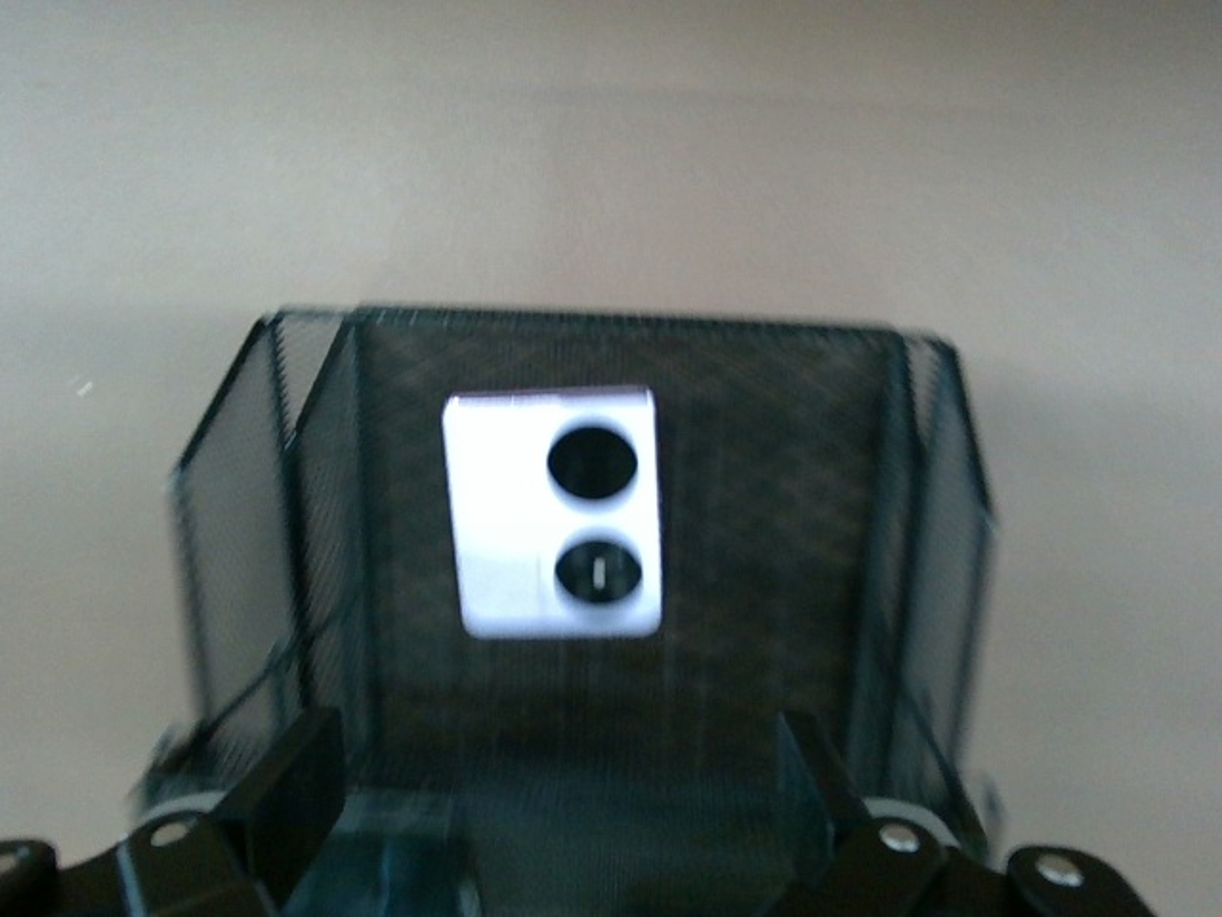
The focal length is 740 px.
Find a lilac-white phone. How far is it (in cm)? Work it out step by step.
Location: (556, 514)
Edges: (450, 519), (662, 511)
Size in pixels = sqrt((662 - 450)^2 + (519 - 511)^2) = 212 px
Actual size: about 8.2 cm
Distance from the camera = focal length * actual size / size in pixels = 740 * 8.2 / 212 = 28.6 cm
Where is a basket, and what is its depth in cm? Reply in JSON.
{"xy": [936, 533], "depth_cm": 26.1}
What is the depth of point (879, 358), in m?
0.317
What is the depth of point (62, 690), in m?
0.388
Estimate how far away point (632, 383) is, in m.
0.326
